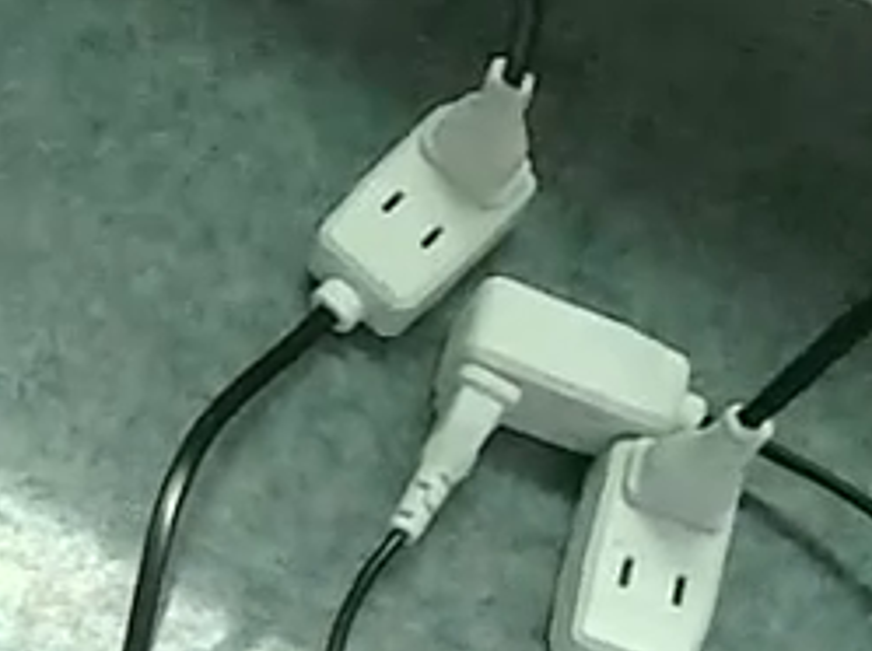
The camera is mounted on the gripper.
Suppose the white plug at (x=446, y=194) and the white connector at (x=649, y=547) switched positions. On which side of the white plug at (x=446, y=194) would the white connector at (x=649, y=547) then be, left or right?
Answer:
left
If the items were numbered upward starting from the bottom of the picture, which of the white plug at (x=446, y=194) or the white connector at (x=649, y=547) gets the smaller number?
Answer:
the white connector
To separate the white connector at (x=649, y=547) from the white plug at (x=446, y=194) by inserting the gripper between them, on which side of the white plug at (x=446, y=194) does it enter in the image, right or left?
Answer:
right
